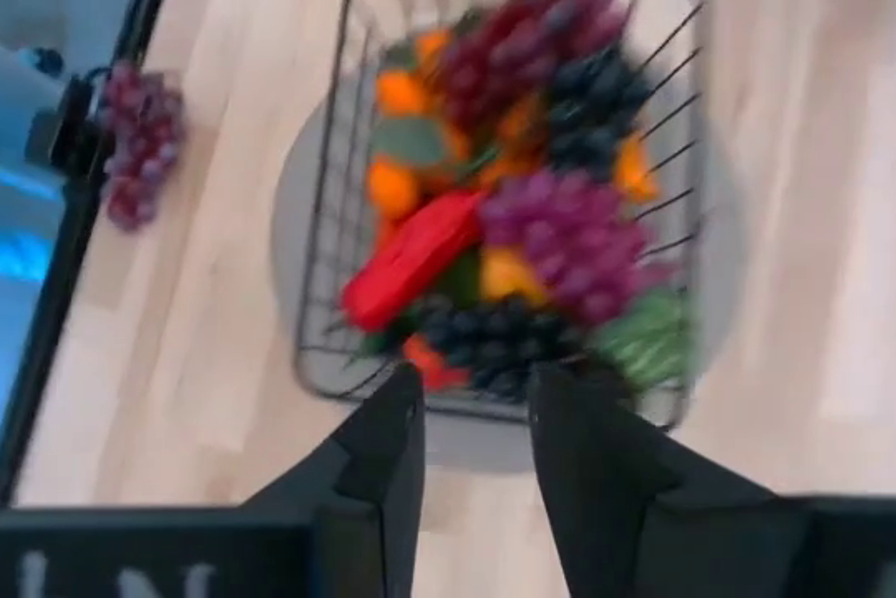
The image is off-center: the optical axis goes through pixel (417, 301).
Find the displacement vector from the gripper fingertips to the lone grapes, in inches, with components along the camera axes, x forward, y left, z up.
Answer: (13.1, 9.5, 5.9)
